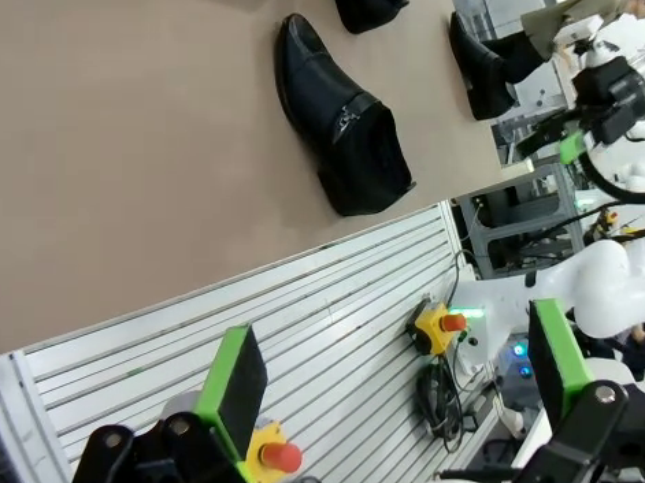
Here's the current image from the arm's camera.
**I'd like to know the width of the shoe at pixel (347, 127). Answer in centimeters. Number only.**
10.4

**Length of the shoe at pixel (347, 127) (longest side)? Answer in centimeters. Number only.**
26.9

